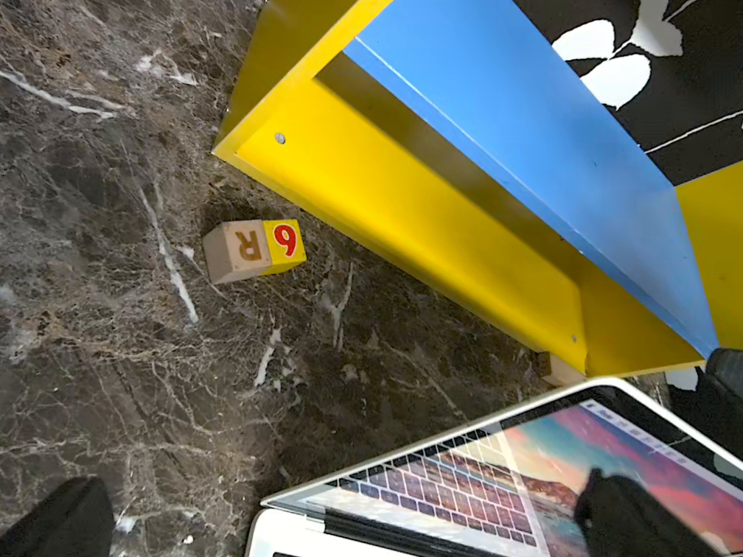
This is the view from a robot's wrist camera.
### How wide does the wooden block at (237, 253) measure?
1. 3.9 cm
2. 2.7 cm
1.

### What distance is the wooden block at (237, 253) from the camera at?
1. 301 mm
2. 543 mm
1.

